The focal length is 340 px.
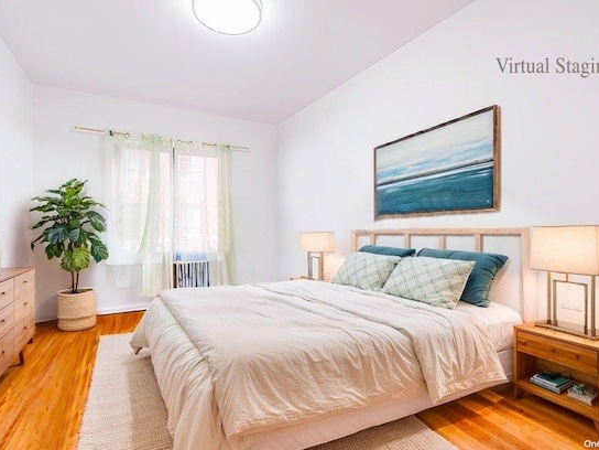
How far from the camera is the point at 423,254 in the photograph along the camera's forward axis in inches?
108

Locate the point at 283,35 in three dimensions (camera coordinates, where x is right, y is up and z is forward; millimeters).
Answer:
(-142, 1652, 2934)

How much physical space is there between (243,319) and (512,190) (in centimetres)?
199

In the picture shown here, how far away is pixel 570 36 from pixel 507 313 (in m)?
1.72

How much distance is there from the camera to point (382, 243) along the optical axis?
11.0 feet

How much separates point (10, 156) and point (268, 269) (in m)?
3.39

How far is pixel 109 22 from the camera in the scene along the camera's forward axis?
2717 millimetres

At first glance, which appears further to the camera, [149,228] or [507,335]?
[149,228]

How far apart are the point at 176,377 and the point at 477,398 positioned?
1764 millimetres

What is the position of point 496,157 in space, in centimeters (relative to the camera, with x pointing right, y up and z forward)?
(140, 48, 241)

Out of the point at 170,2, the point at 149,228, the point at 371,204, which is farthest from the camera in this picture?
the point at 149,228

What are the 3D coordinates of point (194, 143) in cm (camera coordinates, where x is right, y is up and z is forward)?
(-148, 114, 469)

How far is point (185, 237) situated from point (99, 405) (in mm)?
2806

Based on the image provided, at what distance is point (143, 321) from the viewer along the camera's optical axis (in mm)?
2585

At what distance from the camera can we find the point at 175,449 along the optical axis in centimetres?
127

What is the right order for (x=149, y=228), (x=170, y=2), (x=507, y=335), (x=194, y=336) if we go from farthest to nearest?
(x=149, y=228), (x=170, y=2), (x=507, y=335), (x=194, y=336)

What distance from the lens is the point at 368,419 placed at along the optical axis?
159 centimetres

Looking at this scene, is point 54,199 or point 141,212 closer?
point 54,199

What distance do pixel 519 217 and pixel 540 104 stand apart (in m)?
0.74

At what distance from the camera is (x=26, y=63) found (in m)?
3.38

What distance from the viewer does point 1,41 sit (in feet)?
9.70

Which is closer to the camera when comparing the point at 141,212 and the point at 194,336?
the point at 194,336

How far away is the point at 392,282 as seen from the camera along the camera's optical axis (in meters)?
2.52
